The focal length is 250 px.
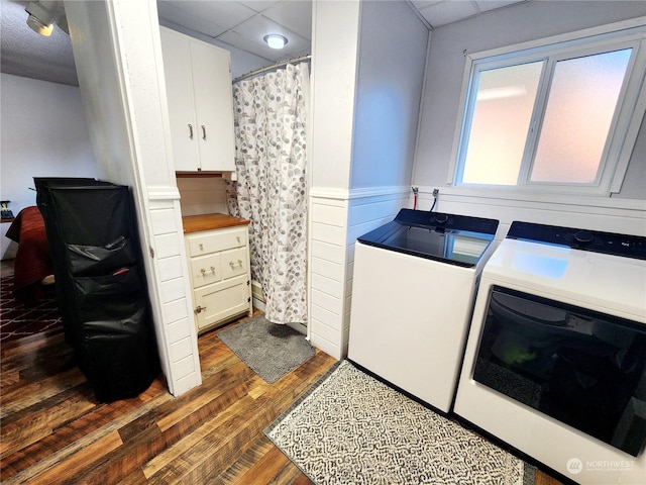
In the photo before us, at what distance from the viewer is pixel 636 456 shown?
95 cm

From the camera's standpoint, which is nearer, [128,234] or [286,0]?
[128,234]

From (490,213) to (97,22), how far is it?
2521 millimetres

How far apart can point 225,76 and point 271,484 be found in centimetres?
260

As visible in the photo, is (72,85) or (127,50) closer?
(127,50)

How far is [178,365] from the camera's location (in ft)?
4.78

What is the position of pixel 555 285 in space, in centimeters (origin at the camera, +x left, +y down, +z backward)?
(-93, 17, -101)

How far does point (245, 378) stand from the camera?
1.63m

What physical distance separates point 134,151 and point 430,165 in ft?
6.54

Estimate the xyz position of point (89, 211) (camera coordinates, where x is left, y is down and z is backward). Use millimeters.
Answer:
(1102, -145, -1200)

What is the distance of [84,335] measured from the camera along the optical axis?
4.10ft

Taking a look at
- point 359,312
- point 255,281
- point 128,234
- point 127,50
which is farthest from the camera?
point 255,281

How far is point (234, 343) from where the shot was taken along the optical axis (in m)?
1.94

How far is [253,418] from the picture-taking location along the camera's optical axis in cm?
137

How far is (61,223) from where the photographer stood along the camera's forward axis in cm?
116

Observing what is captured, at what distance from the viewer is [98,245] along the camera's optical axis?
1239mm

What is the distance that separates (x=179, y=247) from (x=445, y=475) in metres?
1.67

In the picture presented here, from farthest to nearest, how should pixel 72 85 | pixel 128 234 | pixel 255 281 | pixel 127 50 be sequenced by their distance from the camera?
pixel 72 85, pixel 255 281, pixel 128 234, pixel 127 50

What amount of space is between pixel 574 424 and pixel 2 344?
3.50 m

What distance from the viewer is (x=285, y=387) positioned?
157cm

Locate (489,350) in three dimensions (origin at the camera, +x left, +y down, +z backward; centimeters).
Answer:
(-78, 51, -120)

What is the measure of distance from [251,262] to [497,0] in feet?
8.36

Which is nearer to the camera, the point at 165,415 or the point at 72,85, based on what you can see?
the point at 165,415
